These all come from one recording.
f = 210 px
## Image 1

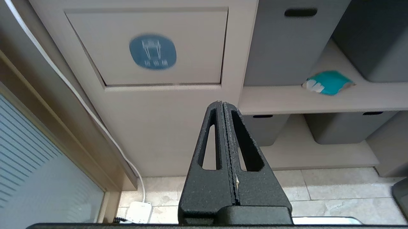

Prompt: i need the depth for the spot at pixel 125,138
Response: Around 702 mm

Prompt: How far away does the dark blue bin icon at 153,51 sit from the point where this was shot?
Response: Around 460 mm

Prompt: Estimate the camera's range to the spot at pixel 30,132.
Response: Around 471 mm

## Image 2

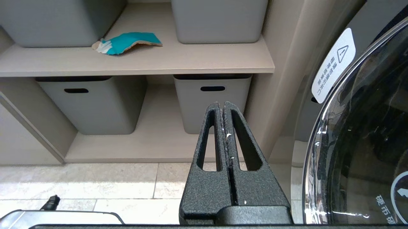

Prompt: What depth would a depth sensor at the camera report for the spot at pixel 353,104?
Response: Around 245 mm

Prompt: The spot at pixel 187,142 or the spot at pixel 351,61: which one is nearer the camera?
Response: The spot at pixel 351,61

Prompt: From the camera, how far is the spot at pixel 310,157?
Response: Around 308 mm

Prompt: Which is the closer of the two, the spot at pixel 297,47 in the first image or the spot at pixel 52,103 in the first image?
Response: The spot at pixel 52,103 in the first image

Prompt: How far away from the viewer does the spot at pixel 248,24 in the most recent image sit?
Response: Around 528 mm

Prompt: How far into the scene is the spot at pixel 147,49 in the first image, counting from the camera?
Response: Around 453 mm

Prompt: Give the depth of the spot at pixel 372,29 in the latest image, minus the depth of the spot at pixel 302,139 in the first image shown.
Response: -860 mm

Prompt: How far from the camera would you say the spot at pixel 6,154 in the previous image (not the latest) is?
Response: Around 425 mm

